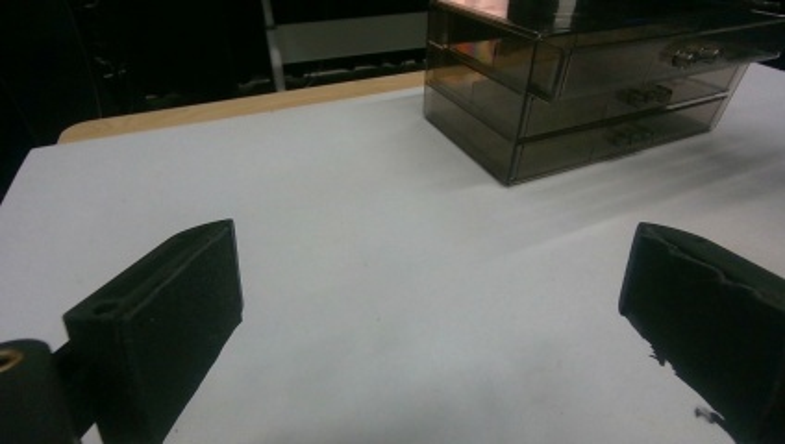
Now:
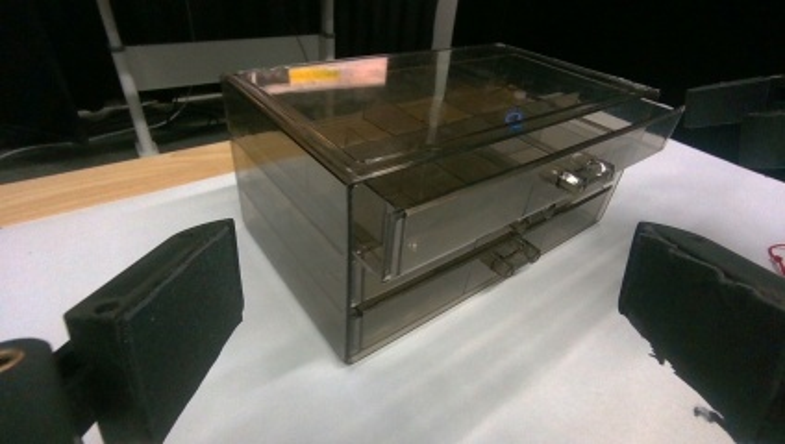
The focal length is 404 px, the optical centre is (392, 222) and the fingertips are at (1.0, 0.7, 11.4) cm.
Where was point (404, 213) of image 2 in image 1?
[569, 52]
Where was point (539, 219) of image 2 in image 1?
[656, 106]
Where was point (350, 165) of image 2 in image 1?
[536, 31]
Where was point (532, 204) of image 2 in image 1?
[650, 73]
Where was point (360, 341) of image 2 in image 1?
[517, 169]
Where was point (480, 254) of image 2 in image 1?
[606, 127]
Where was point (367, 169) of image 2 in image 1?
[546, 33]
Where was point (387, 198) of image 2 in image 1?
[558, 47]
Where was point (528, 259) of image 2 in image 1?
[644, 140]
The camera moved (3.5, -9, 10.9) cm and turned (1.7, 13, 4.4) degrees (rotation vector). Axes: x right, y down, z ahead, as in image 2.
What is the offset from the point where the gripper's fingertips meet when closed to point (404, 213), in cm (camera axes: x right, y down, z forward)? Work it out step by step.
In image 1: (569, 52)
Lens distortion: small
Corrected for the turn = (569, 52) rotated by (-1.7, -13, -4.4) degrees = (455, 68)
Shift in y = 68 - 213 = -145 px
Pixels from centre = 68 - 222 = -154 px
Depth = (focal length · move down - pixels from centre · move ahead) / shift = (404 · (-9) - (-154) · 10.9) / (-145) = (-3636 - (-1678.6)) / (-145) = -1957.4 / (-145) = 13.5 cm
Right of the camera = (x - centre x) · depth / focal length = (404 - 392) · 13.5 / 404 = 0.4 cm
Down from the camera = (y - centre y) · depth / focal length = (213 - 222) · 13.5 / 404 = -0.3 cm
Offset = (right, down, depth) - fingertips = (0.4, -0.3, 13.5) - (1.0, 0.7, 11.4) = (-0.6, -1.0, 2.1) cm
Between the fingers? no
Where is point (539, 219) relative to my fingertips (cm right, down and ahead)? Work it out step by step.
In image 1: (656, 106)
Lens distortion: small
Corrected for the turn = (656, 106) rotated by (-1.7, -13, -4.4) degrees = (531, 116)
Shift in y = 116 - 219 = -103 px
Pixels from centre = 116 - 222 = -106 px
Depth = (focal length · move down - pixels from centre · move ahead) / shift = (404 · (-9) - (-106) · 10.9) / (-103) = (-3636 - (-1155.4)) / (-103) = -2480.6 / (-103) = 24.1 cm
Right of the camera = (x - centre x) · depth / focal length = (539 - 392) · 24.1 / 404 = 8.8 cm
Down from the camera = (y - centre y) · depth / focal length = (219 - 222) · 24.1 / 404 = -0.2 cm
Offset = (right, down, depth) - fingertips = (8.8, -0.2, 24.1) - (1.0, 0.7, 11.4) = (7.8, -0.9, 12.7) cm
Between the fingers? no
